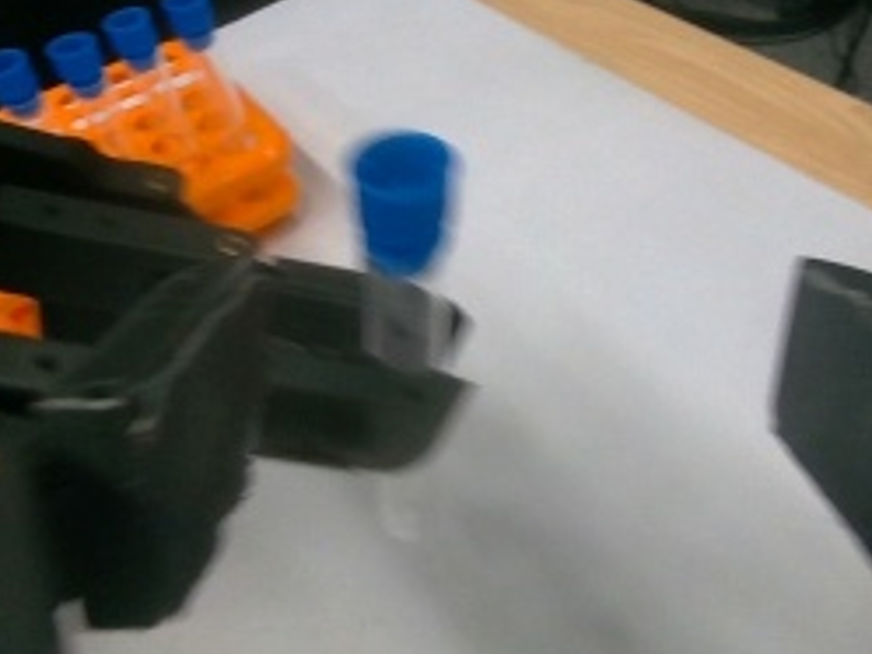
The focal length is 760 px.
Prompt: Toward which side of the frame must the blue cap seen at column 400, row 166 be moved to get to the test tube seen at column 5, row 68? Say left or right.
Response: Left.

Prompt: camera-relative depth of the blue cap seen at column 400, row 166 versus the test tube: closer or farther?
Response: Closer.

